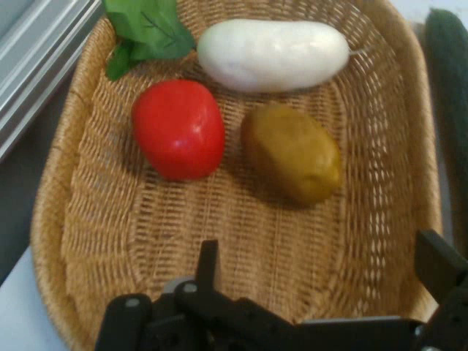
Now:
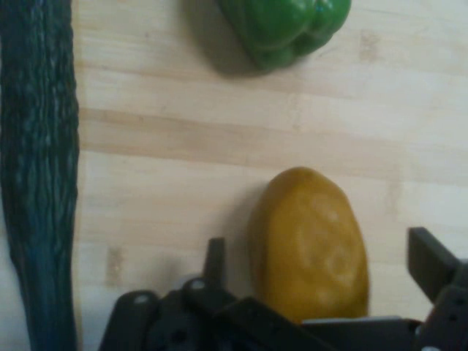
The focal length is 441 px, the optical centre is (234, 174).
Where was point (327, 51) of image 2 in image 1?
out of view
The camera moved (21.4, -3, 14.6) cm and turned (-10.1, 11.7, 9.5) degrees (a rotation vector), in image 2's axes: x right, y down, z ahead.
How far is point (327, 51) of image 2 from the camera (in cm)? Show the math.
Same point in image 1: out of view, so can't triangulate
Depth ≈ 22.9 cm
